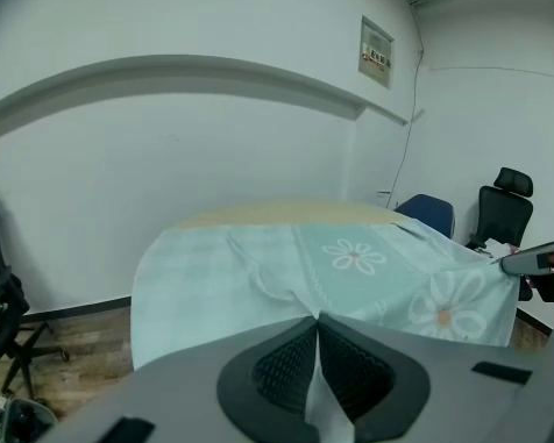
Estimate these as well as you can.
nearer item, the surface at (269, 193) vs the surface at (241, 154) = the surface at (241, 154)
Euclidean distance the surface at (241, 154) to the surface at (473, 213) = 195 cm
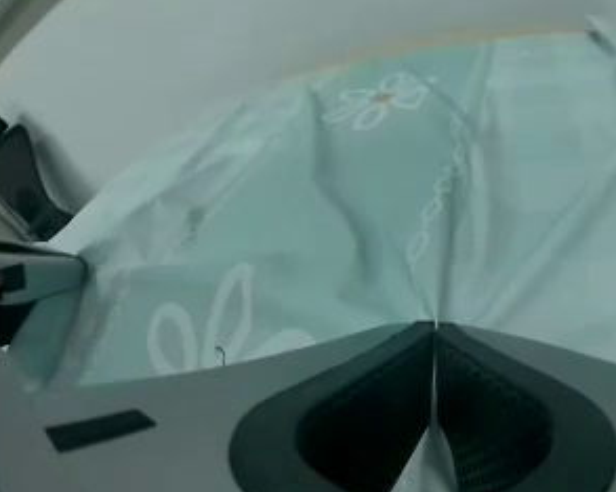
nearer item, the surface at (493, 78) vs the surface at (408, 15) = the surface at (493, 78)
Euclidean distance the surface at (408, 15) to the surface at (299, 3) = 36 cm
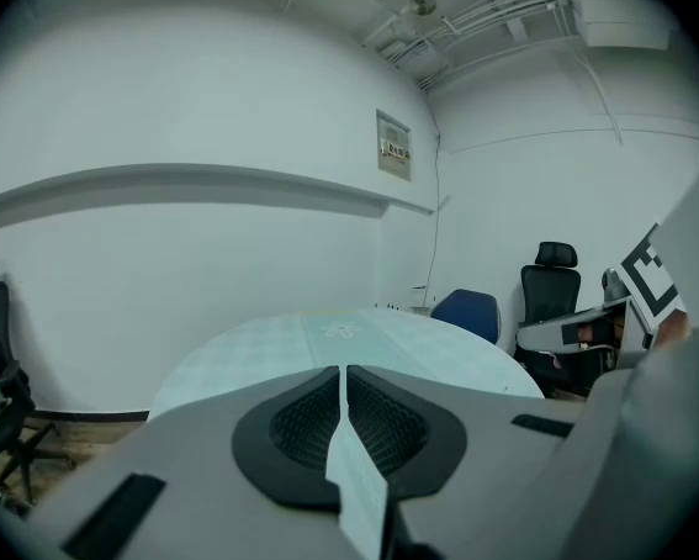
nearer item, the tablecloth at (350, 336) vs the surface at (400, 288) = the tablecloth at (350, 336)
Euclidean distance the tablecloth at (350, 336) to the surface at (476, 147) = 202 cm
